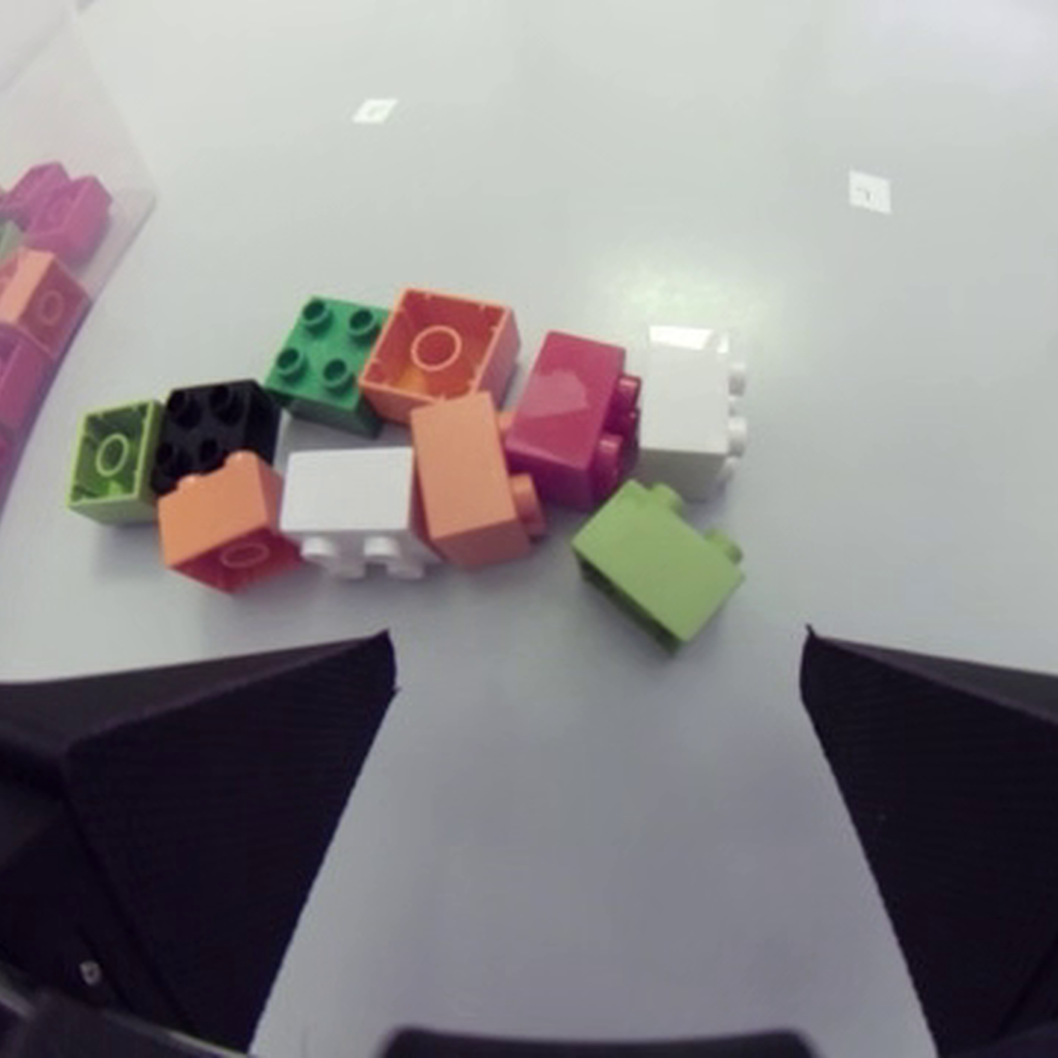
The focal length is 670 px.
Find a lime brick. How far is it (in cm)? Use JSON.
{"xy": [659, 559], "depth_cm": 13.3}
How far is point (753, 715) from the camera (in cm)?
15.0
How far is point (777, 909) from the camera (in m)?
0.13
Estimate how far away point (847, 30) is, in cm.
24.8
